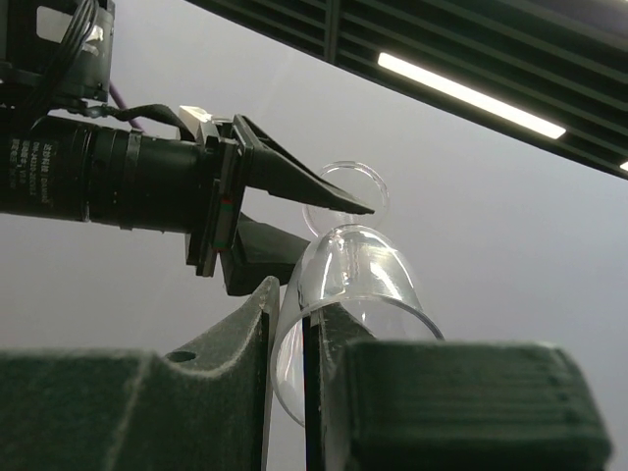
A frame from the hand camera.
Determine whether the spot at pixel (300, 116) is positioned at a distance of less than 340 mm from the camera. nope
The spot at pixel (571, 79) — depth, in mm? 1958 mm
The spot at pixel (107, 205) is how far from the camera, in mm? 208 mm
depth check: the spot at pixel (535, 143) beyond the spot at pixel (517, 319)? yep
How far off is the spot at pixel (361, 87) from whoever took this picture, in mm? 745 mm
Let me know the depth of the spot at pixel (609, 293). I need it in mm. 684 mm
